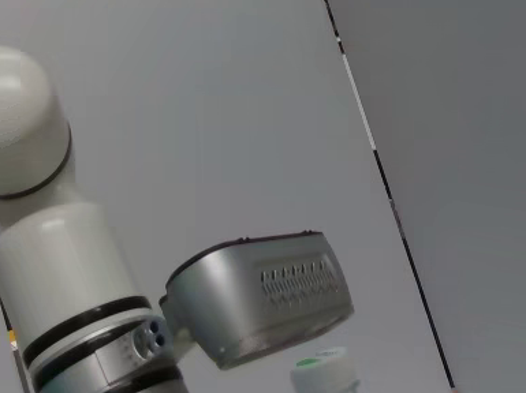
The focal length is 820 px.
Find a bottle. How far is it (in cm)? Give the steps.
Pixel: (325, 377)
Opposite edges: (291, 374), (355, 374)
Size in pixels = 355 - 291 = 64 px
Physical size ≈ 3.3 cm
Depth = focal length × physical size / size in pixels = 820 × 3.3 / 64 = 42.3 cm
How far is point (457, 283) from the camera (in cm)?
88.2
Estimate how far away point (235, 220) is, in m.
0.88
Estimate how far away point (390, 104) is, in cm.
91.0
